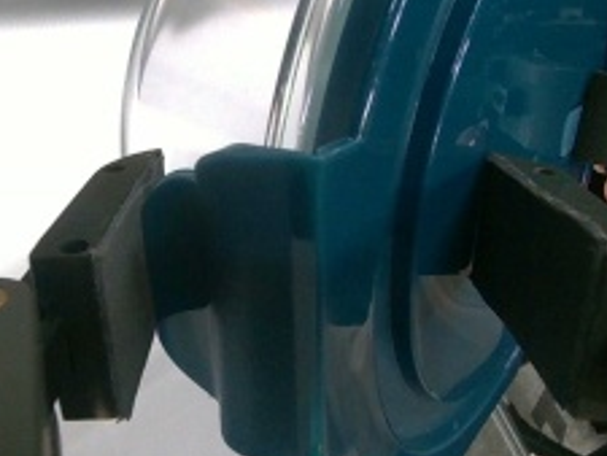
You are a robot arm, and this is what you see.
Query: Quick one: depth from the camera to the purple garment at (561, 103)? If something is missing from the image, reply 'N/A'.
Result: N/A
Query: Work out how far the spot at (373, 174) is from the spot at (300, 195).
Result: about 13 mm
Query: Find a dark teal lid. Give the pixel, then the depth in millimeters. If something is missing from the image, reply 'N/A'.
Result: (468, 157), 104 mm
